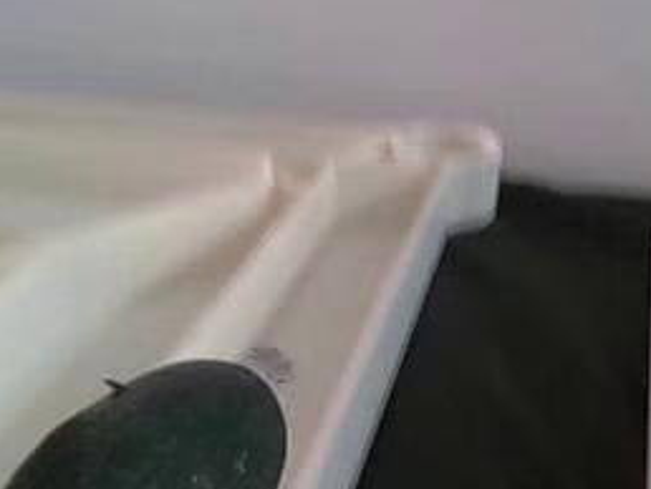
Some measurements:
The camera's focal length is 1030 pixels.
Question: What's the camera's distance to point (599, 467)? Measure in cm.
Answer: 35.3 centimetres

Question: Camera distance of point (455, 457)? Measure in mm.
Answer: 351 millimetres

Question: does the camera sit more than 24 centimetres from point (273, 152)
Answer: Yes

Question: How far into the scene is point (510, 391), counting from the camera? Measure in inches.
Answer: 15.7 inches

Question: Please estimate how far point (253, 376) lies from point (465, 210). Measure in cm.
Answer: 43.2 centimetres

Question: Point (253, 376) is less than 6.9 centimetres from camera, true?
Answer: No

